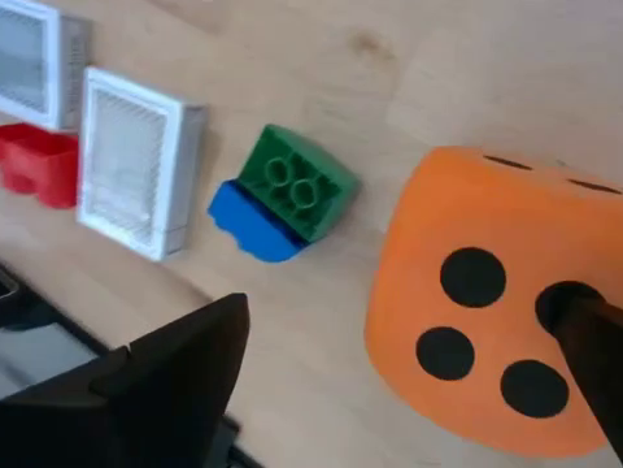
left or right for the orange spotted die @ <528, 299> Right
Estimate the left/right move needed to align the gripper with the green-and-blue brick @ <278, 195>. Left 4.8 cm
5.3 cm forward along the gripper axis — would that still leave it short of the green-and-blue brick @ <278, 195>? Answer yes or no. Yes
